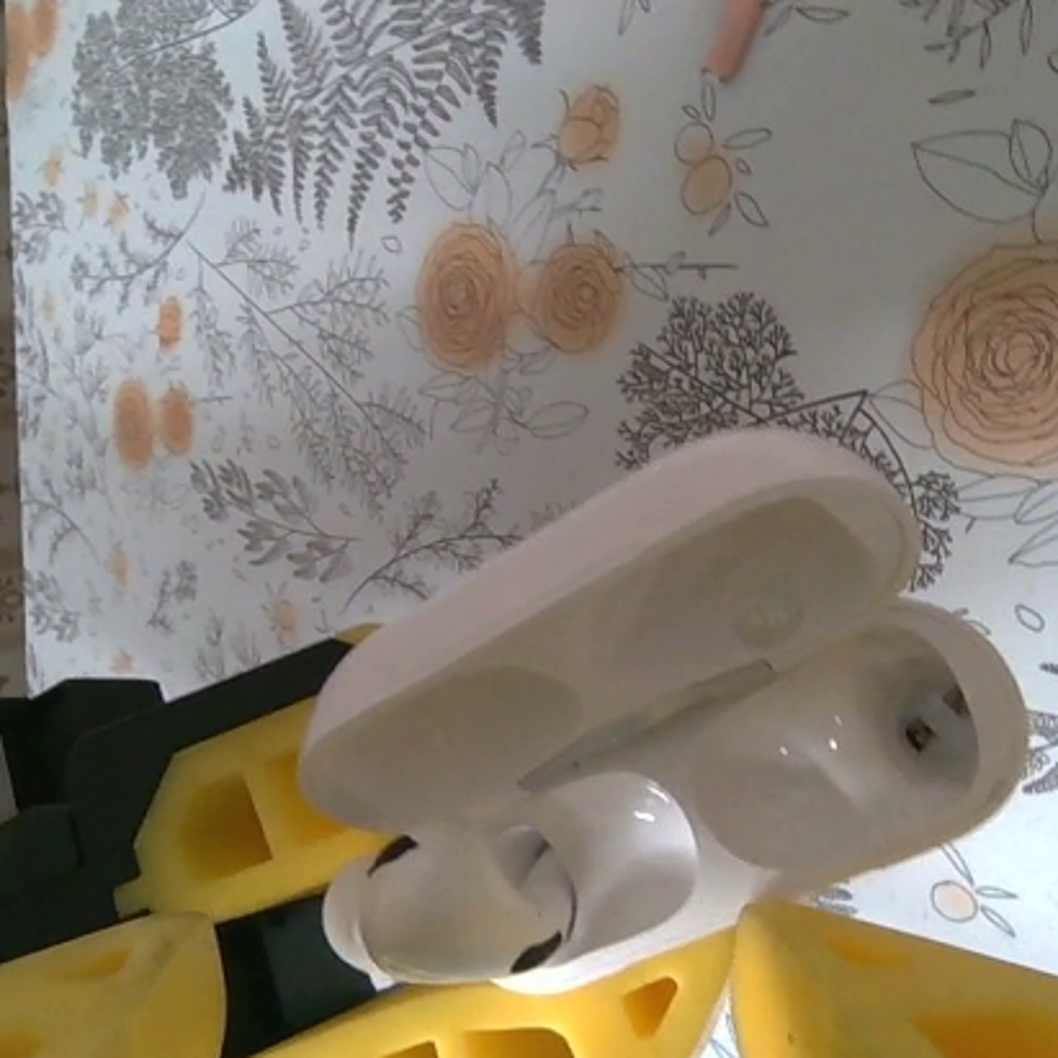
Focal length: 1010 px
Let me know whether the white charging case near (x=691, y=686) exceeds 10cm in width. no
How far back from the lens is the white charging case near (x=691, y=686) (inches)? 3.6in
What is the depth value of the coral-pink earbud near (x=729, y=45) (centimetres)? 21.0cm
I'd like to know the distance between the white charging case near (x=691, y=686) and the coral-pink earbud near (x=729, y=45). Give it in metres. 0.174m
